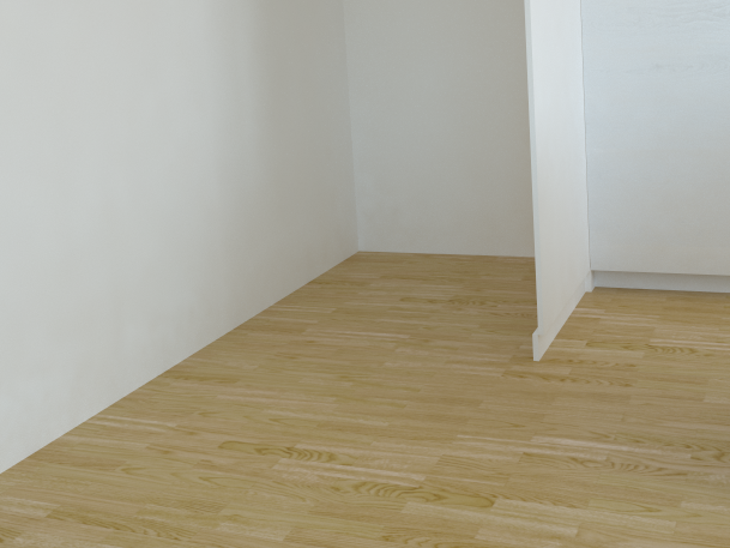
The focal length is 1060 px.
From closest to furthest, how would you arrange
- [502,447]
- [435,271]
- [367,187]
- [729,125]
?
[502,447] → [729,125] → [435,271] → [367,187]

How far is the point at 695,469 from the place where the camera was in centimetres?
306

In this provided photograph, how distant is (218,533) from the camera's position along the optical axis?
9.28ft

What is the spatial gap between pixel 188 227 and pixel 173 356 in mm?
508

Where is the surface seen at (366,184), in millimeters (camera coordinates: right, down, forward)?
(7, -489, 5764)

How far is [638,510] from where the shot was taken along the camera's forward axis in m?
2.85

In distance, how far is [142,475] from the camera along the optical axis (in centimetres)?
319

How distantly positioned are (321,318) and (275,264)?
16.4 inches

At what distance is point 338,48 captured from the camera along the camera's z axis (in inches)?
217

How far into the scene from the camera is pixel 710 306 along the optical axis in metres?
4.53

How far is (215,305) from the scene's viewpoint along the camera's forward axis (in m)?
4.42

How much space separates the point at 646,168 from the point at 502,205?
1039 millimetres

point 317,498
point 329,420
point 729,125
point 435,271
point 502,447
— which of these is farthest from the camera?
point 435,271

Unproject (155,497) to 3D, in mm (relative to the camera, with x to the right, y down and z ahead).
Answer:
(-592, 623, 3049)

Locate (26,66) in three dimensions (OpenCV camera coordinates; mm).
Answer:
(-1061, -647, 3234)

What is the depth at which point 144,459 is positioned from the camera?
3.30 meters

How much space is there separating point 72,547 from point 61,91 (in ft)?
4.77

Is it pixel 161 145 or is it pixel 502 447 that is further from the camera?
pixel 161 145

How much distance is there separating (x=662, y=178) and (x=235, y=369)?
6.55 feet

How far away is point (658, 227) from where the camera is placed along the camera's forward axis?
4651mm

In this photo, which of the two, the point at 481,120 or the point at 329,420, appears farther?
the point at 481,120

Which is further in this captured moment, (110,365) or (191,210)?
(191,210)

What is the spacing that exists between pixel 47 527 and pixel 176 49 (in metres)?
1.92
